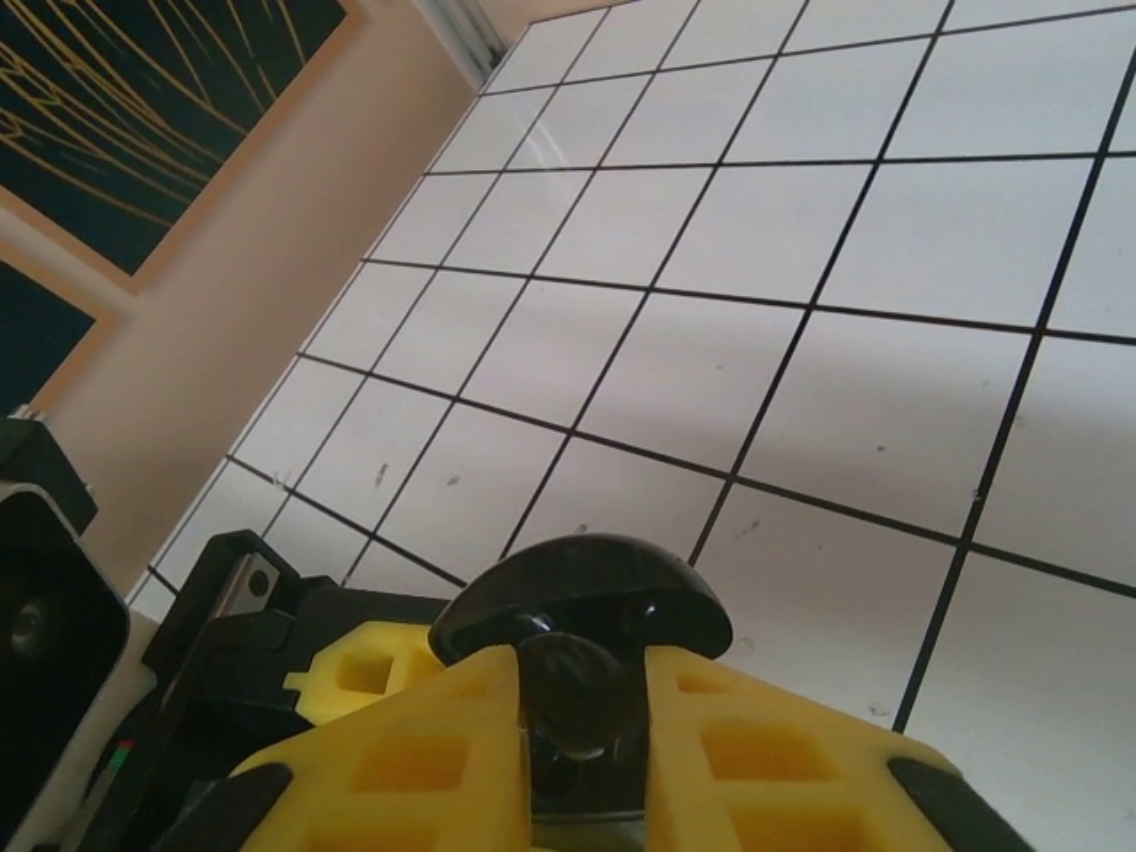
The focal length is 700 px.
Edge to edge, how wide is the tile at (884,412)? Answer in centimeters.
~9.2 cm
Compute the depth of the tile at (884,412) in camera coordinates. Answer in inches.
~12.1 in
